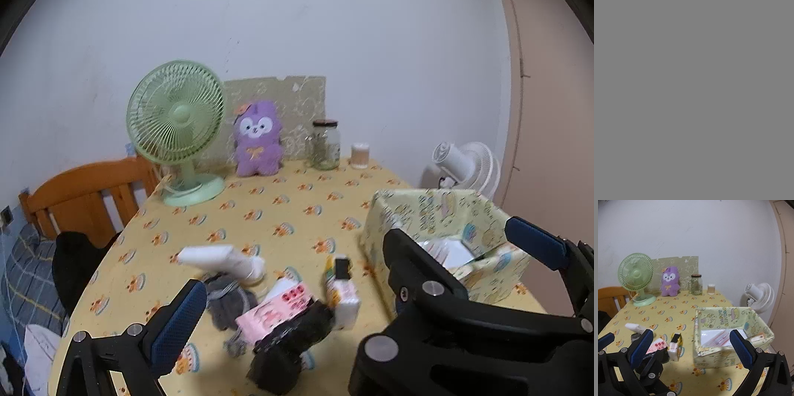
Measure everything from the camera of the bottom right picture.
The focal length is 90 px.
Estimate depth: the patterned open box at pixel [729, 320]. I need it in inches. The depth of the patterned open box at pixel [729, 320] is 11.8 in.
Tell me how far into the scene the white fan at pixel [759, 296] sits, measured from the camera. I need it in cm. The white fan at pixel [759, 296] appears at a camera distance of 65.7 cm.
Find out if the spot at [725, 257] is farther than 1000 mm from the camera nope
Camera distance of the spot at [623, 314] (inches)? The estimated depth of the spot at [623, 314] from the camera is 16.6 in.
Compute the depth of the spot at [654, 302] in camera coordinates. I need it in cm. The z-distance from the camera to the spot at [654, 302] is 56.5 cm.
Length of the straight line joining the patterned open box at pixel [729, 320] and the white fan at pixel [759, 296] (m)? The patterned open box at pixel [729, 320] and the white fan at pixel [759, 296] sit about 0.565 m from each other.
